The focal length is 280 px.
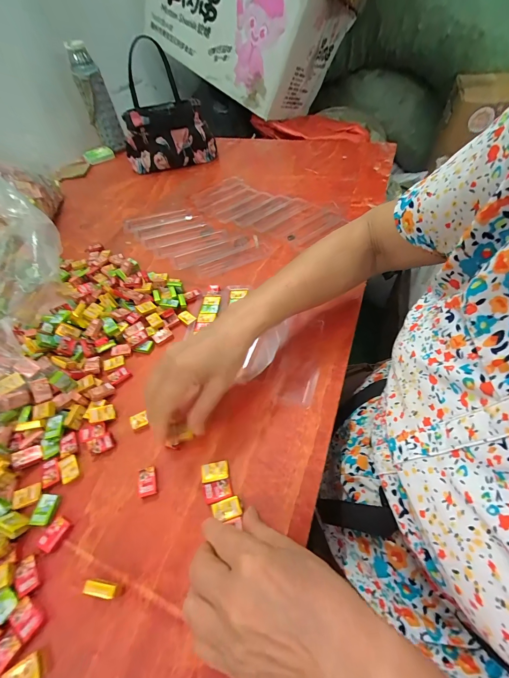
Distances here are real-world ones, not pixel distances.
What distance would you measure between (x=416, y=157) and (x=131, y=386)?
137.2 cm

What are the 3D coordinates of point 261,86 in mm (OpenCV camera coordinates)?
(21, -737, 828)

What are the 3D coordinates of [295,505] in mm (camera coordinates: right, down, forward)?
(38, 155, 263)

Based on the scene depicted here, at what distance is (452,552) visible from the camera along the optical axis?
0.593 feet

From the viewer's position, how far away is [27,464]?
296mm

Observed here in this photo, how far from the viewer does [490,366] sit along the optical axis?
7.18 inches

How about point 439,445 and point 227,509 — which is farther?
point 227,509

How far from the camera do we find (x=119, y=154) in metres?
0.83

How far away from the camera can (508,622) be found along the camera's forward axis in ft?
0.50

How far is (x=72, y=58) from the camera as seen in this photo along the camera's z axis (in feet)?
2.25

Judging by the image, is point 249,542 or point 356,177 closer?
point 249,542

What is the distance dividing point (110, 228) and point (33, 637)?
1.977 feet

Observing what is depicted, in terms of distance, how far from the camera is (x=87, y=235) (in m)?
0.58

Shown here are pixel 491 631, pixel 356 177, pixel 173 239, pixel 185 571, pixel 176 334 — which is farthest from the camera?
pixel 356 177

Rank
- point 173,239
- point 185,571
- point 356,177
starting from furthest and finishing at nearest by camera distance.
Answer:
point 356,177 > point 173,239 > point 185,571

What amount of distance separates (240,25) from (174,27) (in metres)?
0.24

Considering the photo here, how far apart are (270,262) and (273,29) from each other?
71.9cm

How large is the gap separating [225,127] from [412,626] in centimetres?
120.0

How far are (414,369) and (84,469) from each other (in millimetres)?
337

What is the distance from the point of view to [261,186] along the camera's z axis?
2.058 feet

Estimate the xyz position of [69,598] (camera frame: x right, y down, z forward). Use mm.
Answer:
(-153, 215, 234)

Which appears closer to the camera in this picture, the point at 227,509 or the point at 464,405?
the point at 464,405

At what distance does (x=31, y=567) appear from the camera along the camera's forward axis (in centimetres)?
24.3
